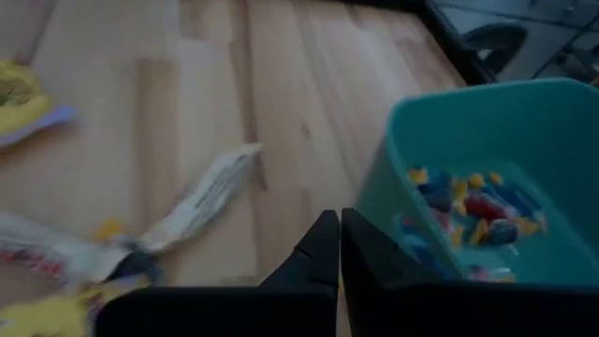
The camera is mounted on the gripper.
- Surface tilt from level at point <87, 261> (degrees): 18
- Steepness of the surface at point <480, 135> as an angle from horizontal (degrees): 74
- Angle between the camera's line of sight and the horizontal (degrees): 52
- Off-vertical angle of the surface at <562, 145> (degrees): 7
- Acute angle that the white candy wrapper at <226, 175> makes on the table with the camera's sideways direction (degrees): 59
